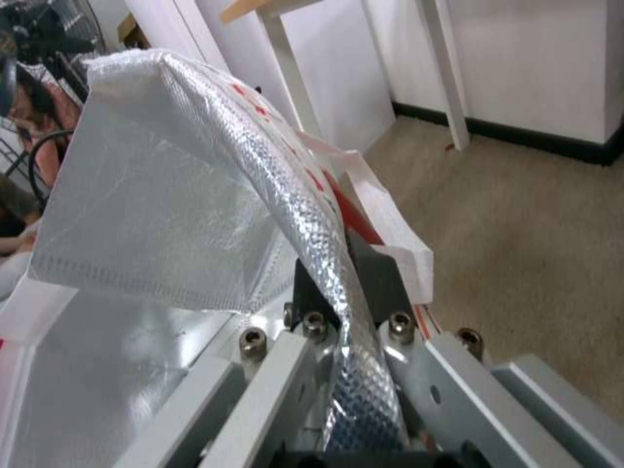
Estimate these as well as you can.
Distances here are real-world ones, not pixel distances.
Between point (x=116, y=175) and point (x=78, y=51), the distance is 1.207 m.
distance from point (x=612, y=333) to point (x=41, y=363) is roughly 0.892 m
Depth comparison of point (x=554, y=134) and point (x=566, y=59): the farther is point (x=554, y=134).
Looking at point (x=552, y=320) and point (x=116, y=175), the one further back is point (x=552, y=320).
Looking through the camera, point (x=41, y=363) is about 0.224 m away.
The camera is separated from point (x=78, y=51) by 1.098 m.
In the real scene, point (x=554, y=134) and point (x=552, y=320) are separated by 0.475 m, point to point.
